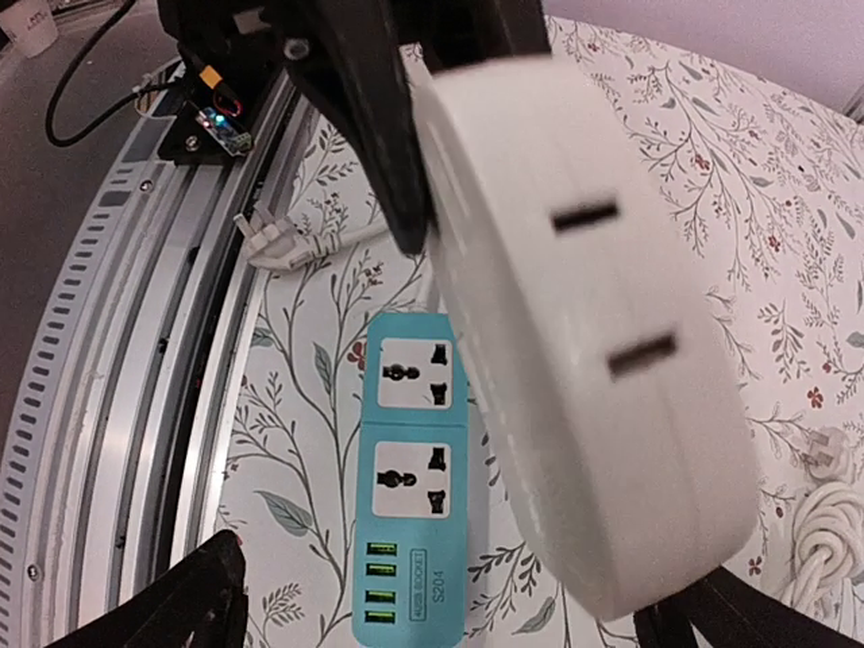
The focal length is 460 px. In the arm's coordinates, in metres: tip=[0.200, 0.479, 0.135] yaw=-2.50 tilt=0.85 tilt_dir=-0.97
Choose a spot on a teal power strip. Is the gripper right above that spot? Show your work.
Teal power strip: at (412, 469)
Going straight down, the gripper lands at: (427, 537)
Gap right in the picture ~ -0.006 m
Gap up in the picture ~ 0.031 m
Picture right, in the arm's axes = (cos(yaw), sin(yaw)) = (cos(-2.50), sin(-2.50)) = (-0.801, -0.598)
Picture up, in the arm's axes = (-sin(yaw), cos(yaw)) = (0.598, -0.801)
Move = gap right * picture right + gap up * picture up = -0.006 * (-0.801, -0.598) + 0.031 * (0.598, -0.801) = (0.023, -0.021) m
New position = tip + move = (0.200, 0.479) + (0.023, -0.021) = (0.223, 0.458) m
Length of the move = sqrt(0.023**2 + (-0.021)**2) = 0.031 m
Lined up (within 0.02 m)? 0.031 >= 0.02, so no
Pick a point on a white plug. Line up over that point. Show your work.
White plug: at (591, 351)
Going straight down, the gripper lands at: (427, 537)
Gap right in the picture ~ 0.009 m
Gap up in the picture ~ 0.022 m
Picture right, in the arm's axes = (cos(yaw), sin(yaw)) = (cos(-2.50), sin(-2.50)) = (-0.801, -0.598)
Picture up, in the arm's axes = (-sin(yaw), cos(yaw)) = (0.598, -0.801)
Move = gap right * picture right + gap up * picture up = 0.009 * (-0.801, -0.598) + 0.022 * (0.598, -0.801) = (0.006, -0.023) m
New position = tip + move = (0.200, 0.479) + (0.006, -0.023) = (0.206, 0.456) m
Length of the move = sqrt(0.006**2 + (-0.023)**2) = 0.024 m
Lined up to begin with (within 0.02 m)? 0.024 >= 0.02, so no
